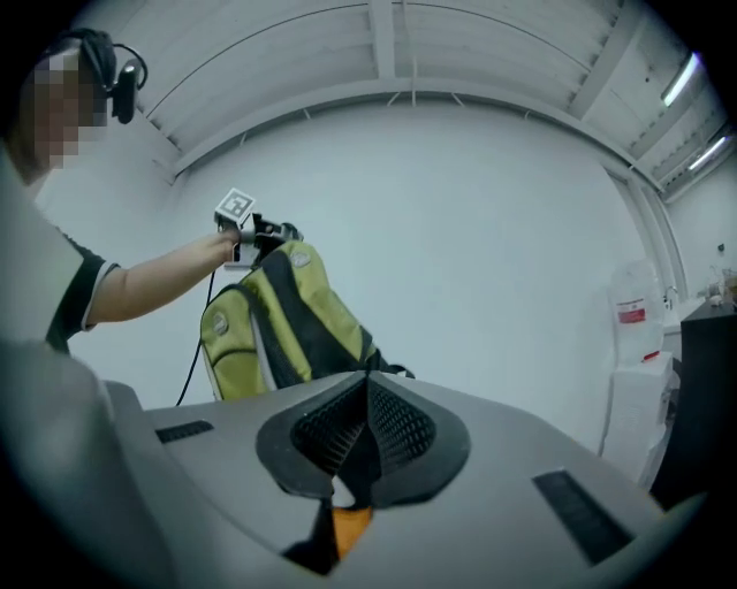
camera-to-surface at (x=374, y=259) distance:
0.63 meters
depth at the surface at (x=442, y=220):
0.63 meters
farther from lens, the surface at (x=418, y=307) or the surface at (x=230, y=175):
The surface at (x=230, y=175)
